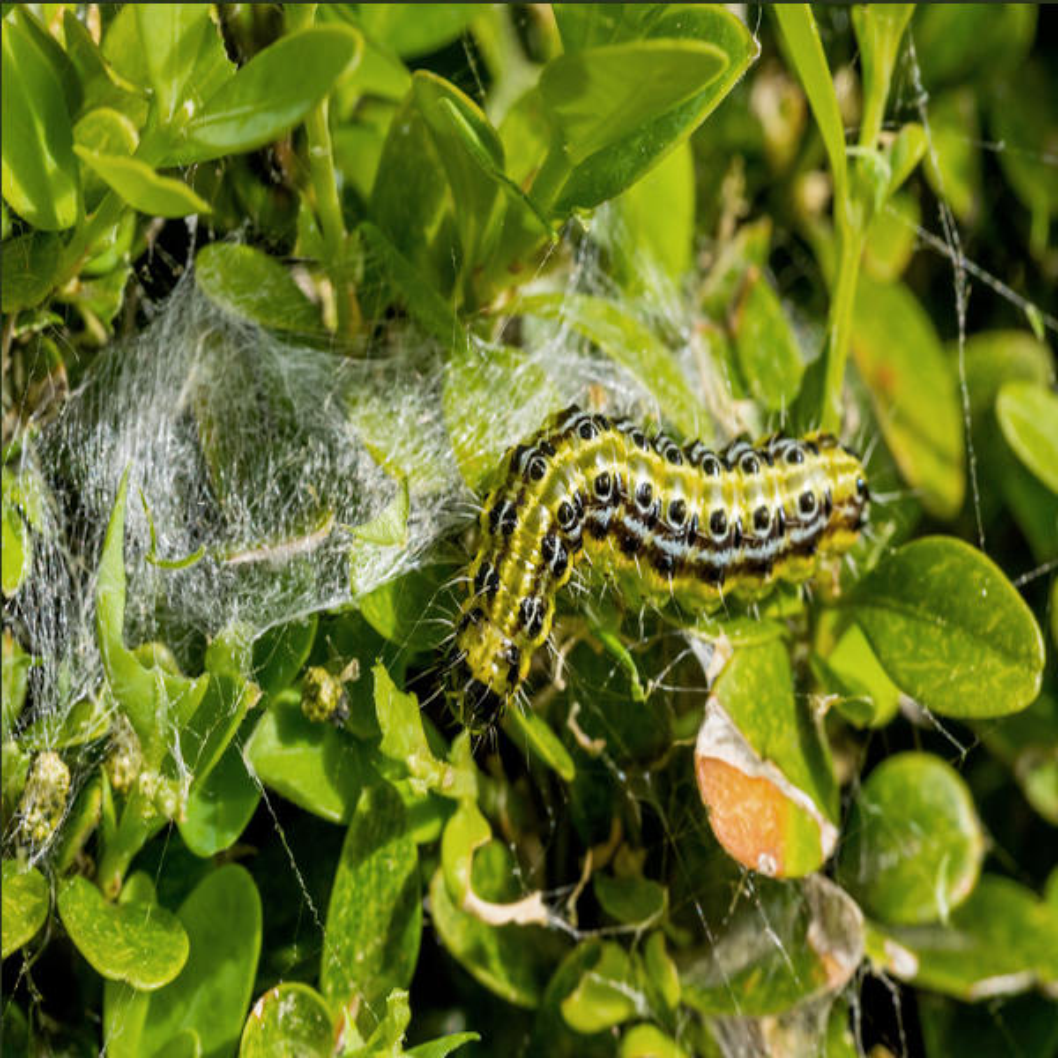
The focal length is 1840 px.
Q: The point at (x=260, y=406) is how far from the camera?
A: 11.6 centimeters
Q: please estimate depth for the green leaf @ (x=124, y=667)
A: 9.9 centimeters
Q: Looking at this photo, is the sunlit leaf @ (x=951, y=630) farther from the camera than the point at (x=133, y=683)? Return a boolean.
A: true
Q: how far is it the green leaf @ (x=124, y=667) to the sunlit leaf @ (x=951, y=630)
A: 5.4 centimeters
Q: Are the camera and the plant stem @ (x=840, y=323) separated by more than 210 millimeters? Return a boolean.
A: false
